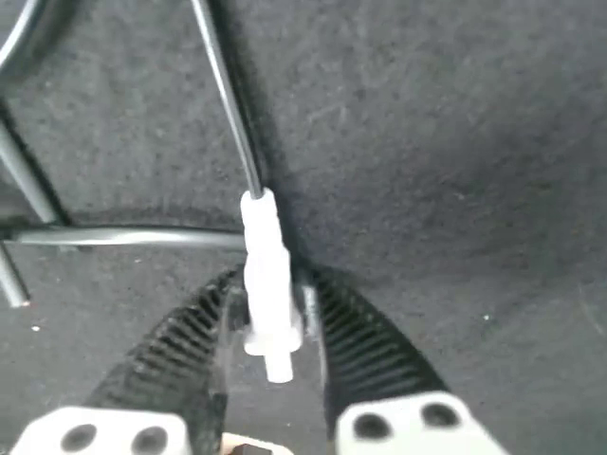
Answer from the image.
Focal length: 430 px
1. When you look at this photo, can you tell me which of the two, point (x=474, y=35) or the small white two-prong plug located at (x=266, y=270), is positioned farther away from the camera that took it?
The small white two-prong plug located at (x=266, y=270) is farther.
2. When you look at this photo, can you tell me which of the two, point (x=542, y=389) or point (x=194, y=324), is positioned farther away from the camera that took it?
Point (x=542, y=389) is farther.
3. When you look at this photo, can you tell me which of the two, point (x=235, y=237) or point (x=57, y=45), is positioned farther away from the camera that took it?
Point (x=235, y=237) is farther.
